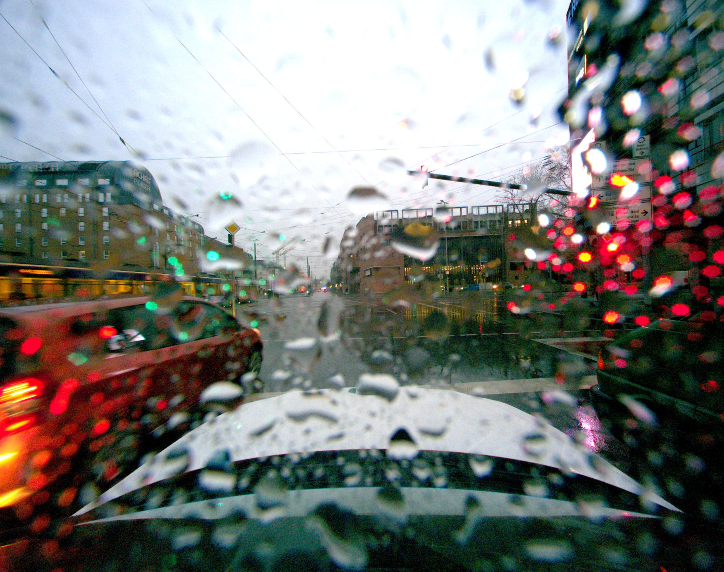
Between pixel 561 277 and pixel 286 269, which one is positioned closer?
pixel 286 269

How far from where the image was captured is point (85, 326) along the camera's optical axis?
6.79ft

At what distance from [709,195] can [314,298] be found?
2109 inches

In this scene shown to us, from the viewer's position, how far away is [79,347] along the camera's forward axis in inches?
79.2

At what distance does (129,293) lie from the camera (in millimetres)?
2611

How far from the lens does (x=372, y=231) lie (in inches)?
2635

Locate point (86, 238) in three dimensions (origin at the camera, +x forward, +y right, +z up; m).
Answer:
(52.28, -54.16, 8.64)

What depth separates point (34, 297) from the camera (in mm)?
2070

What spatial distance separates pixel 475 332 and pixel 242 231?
932 cm

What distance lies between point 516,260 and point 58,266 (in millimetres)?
71988

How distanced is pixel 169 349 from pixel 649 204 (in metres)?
17.2

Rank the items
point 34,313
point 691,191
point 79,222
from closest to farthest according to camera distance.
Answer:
point 34,313
point 691,191
point 79,222

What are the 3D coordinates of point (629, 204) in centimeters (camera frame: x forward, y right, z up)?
(1181, 1144, 345)

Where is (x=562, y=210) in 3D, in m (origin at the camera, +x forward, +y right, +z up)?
(12.93, 9.32, 3.48)

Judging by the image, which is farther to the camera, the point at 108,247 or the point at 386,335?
the point at 108,247

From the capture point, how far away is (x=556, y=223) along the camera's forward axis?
1322 cm

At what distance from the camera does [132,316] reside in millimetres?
2549

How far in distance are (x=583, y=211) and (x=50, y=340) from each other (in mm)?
16577

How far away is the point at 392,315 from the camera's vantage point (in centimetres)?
1418

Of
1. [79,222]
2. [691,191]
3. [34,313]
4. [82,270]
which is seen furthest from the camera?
[79,222]

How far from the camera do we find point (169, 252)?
214 feet

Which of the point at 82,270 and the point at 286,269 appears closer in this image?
the point at 286,269

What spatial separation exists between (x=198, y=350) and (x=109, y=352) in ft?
3.29
